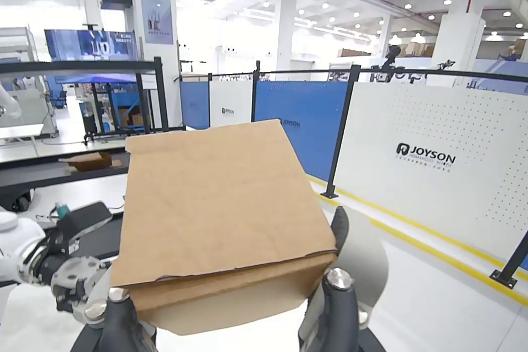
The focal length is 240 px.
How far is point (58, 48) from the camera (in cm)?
291.3
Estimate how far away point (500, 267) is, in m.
1.474
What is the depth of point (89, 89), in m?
3.297
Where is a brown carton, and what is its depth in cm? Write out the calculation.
Pixel: (226, 239)
Endpoints: (120, 240), (324, 216)
Span in the image = sqrt((324 - 120)^2 + (240 - 216)^2) = 205 px
True span ≈ 8.1 cm
Depth = focal length * true span / span in the image = 240 * 8.1 / 205 = 9.5 cm
